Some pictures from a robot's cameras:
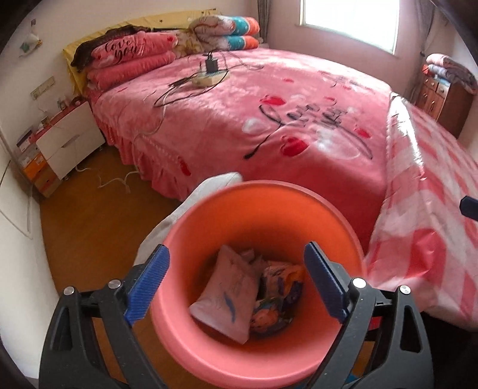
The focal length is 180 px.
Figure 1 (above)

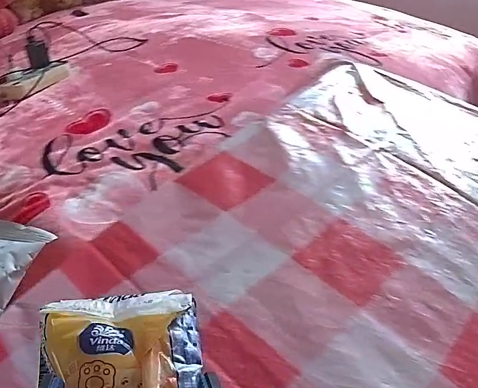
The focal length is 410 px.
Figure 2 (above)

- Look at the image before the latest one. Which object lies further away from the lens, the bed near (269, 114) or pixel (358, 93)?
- pixel (358, 93)
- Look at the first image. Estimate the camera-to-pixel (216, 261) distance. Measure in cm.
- 27.2 centimeters
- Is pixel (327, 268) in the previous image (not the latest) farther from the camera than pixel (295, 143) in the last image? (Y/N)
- N
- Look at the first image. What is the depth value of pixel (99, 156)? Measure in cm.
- 110.3 centimeters
